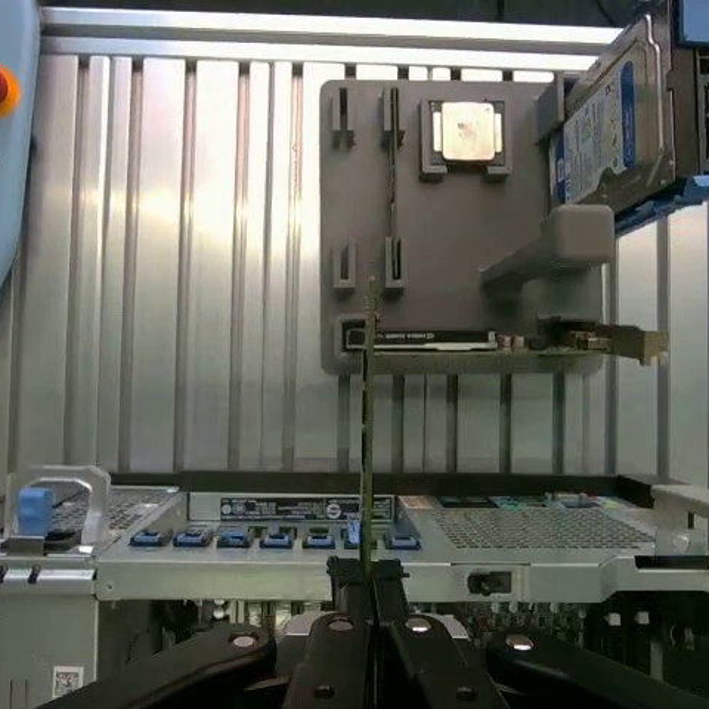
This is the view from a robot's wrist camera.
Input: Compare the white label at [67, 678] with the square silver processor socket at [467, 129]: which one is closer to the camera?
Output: white label
